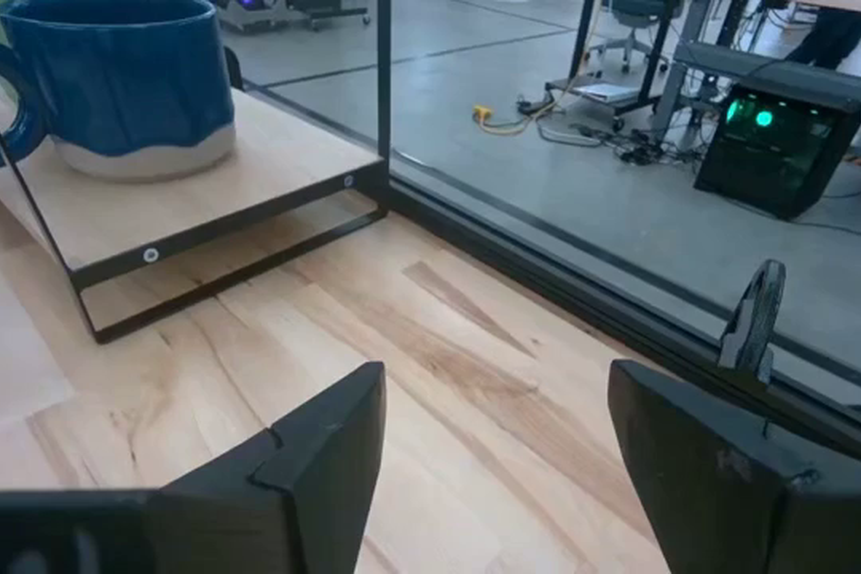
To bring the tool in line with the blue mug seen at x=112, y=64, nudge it left.
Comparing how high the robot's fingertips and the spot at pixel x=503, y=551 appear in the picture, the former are higher.
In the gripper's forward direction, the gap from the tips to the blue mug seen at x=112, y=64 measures 196 mm.
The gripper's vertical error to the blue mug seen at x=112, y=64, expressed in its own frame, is 72 mm up.
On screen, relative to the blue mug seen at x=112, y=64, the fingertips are lower.
